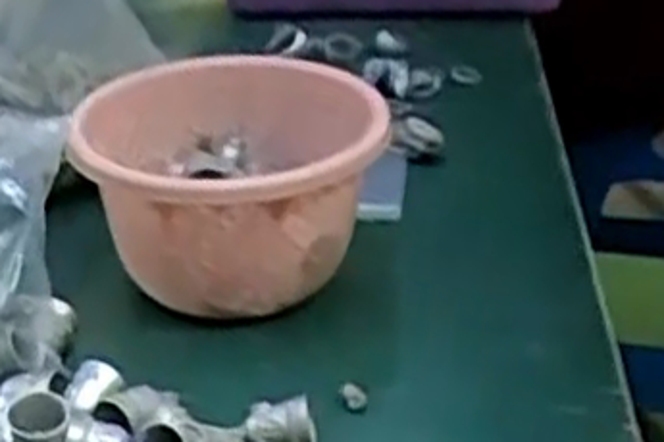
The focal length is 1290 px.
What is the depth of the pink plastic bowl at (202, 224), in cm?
62.0
